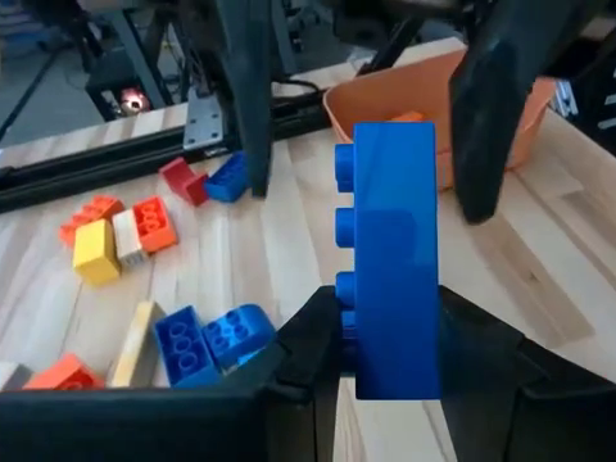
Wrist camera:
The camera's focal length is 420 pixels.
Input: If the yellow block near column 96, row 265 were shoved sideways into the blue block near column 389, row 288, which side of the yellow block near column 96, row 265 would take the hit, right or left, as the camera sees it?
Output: right
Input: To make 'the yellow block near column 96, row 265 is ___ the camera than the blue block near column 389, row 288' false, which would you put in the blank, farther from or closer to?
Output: closer to
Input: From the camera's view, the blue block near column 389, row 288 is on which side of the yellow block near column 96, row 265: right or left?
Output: right
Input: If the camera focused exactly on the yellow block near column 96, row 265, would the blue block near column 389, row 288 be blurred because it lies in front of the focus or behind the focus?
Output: in front of the focus
